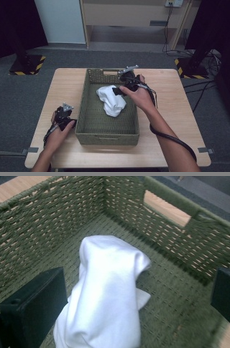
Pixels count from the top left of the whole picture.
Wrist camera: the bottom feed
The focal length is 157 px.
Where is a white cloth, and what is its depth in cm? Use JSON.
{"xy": [107, 294], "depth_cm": 18.5}
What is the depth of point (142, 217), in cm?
28.0
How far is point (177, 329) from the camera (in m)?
0.233
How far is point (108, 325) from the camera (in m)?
0.182
